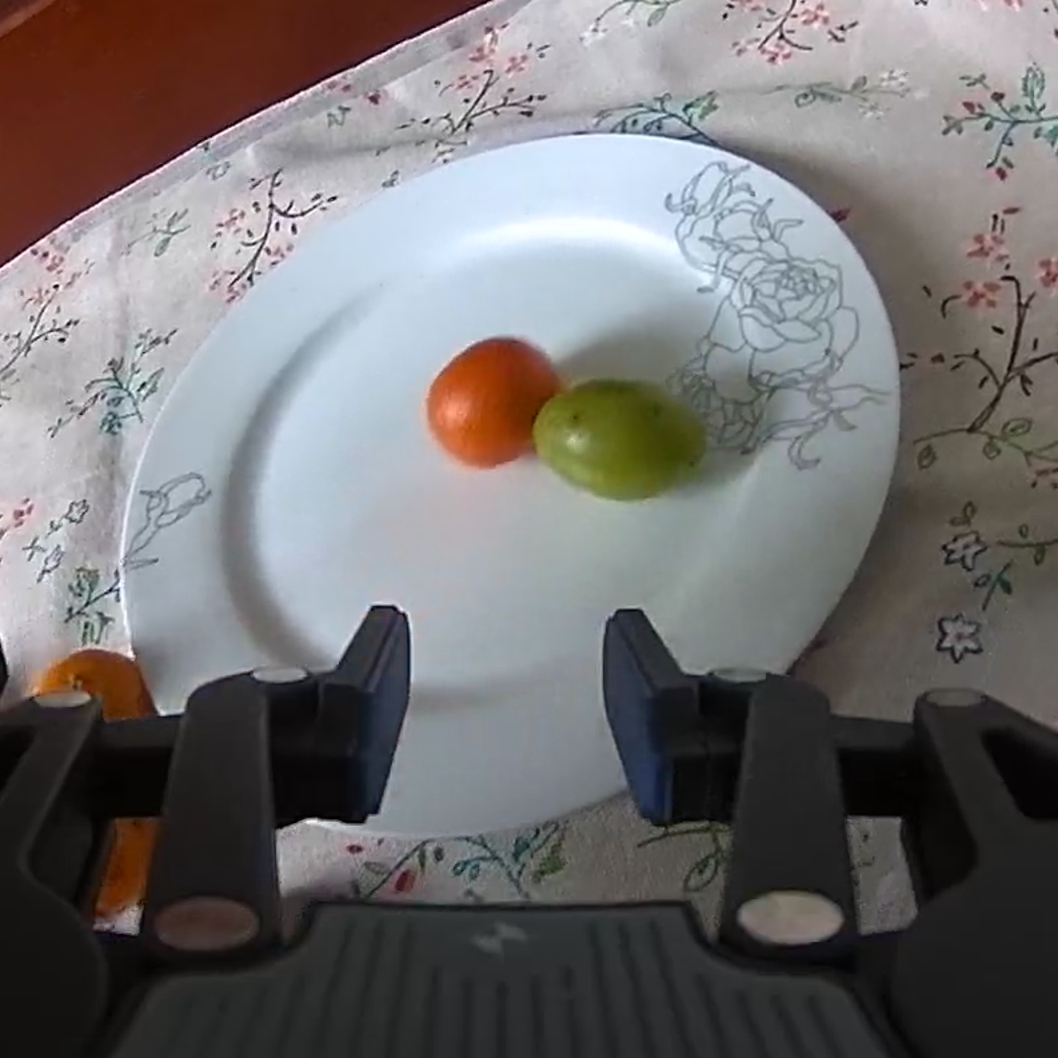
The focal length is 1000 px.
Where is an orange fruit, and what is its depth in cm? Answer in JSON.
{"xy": [491, 388], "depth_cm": 22.7}
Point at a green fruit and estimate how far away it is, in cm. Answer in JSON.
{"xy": [610, 436], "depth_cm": 20.9}
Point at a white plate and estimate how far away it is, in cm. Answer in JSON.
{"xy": [298, 498], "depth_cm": 26.2}
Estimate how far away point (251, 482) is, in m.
0.270
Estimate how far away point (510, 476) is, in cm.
24.0
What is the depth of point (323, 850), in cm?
19.6
